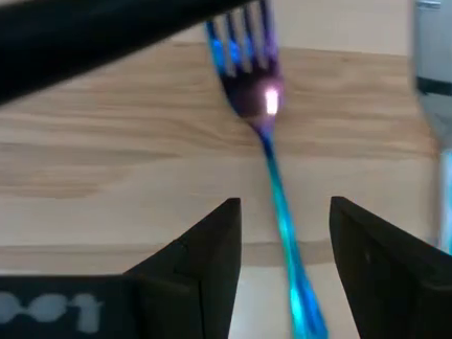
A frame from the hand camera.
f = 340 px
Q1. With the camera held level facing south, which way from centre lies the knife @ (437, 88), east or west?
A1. West.

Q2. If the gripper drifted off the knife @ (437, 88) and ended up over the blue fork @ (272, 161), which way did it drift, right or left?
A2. Left.

